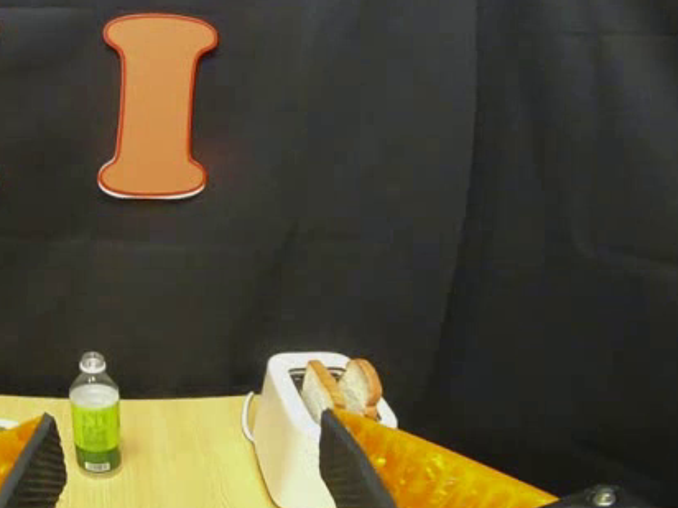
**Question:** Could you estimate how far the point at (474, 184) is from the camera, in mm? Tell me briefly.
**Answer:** From where the picture was taken, the point at (474, 184) is about 940 millimeters away.

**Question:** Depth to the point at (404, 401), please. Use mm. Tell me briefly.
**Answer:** Looking through the camera, the point at (404, 401) is about 1086 millimeters away.

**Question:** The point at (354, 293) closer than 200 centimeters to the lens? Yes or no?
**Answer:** yes

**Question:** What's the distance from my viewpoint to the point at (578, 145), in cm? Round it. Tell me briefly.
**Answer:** The point at (578, 145) has a depth from the camera of 75 centimeters.

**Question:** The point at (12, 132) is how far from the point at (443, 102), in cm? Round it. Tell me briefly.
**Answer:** Measured point to point, the point at (443, 102) and the point at (12, 132) are 72 centimeters apart.

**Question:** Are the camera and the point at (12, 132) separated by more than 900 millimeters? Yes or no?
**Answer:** no

